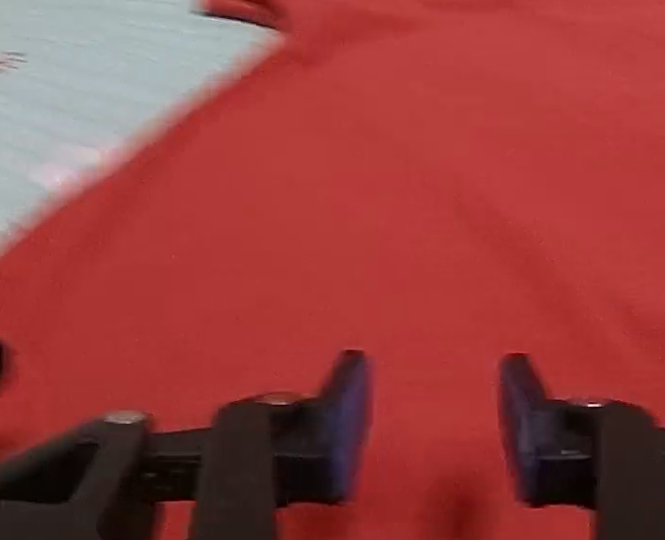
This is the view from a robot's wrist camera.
Prompt: distance camera the point at [446, 534]
Answer in centimetres. No need to be exact. Just the number.
Response: 17

Prompt: Which one's nearer, the point at [518, 85] or the point at [65, 352]?
Response: point at [65, 352]

Prompt: So which is further, the point at [195, 166] or the point at [173, 394]?
Response: point at [195, 166]

Prompt: Which has the lower depth value, the point at [478, 259] or the point at [338, 206]?
Response: point at [478, 259]

Prompt: Tell me the distance between the point at [338, 206] and the point at [518, 85]. Answer in centimetres. No need to be exact. Just the number.
Response: 12

